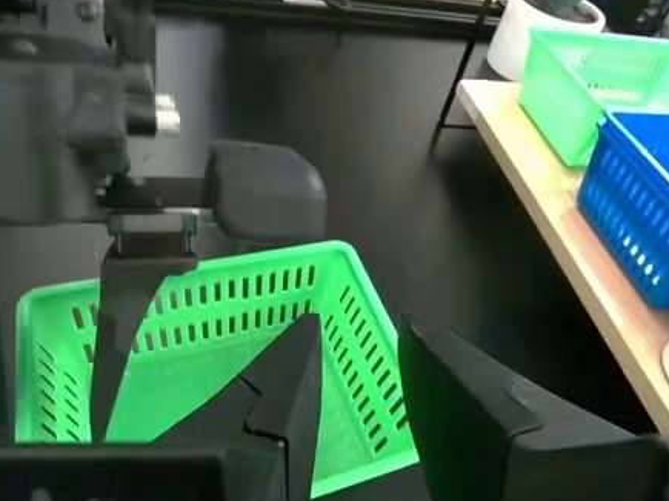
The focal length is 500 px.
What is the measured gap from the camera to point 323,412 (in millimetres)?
255

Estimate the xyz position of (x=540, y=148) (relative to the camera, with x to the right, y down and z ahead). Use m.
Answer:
(0.153, -0.076, 0.379)

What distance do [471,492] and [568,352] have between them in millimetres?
272

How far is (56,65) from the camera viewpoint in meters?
0.095

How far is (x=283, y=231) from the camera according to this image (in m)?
0.162

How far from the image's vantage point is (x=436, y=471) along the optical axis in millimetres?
87

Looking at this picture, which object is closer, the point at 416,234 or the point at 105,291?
the point at 105,291

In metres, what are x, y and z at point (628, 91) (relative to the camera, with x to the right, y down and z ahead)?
(0.247, -0.134, 0.430)

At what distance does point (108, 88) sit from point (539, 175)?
1.039 feet

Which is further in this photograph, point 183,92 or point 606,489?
point 183,92

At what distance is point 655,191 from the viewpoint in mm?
265

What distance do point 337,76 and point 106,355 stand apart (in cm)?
38.5

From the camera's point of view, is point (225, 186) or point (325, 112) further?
point (325, 112)

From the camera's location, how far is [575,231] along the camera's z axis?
0.321m

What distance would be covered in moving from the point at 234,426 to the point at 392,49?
542mm

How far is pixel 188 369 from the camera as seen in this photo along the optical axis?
0.255m

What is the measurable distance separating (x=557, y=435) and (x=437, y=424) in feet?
0.086

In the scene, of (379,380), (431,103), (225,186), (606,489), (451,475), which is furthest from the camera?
(431,103)

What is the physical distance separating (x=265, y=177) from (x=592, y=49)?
1.127 ft

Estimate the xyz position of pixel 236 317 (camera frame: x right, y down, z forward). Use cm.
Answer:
(-4.9, 3.3, 25.2)

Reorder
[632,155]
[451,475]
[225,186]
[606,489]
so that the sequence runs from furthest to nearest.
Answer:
[632,155] → [225,186] → [451,475] → [606,489]

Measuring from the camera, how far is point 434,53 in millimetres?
555

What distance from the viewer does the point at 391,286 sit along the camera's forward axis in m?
0.323
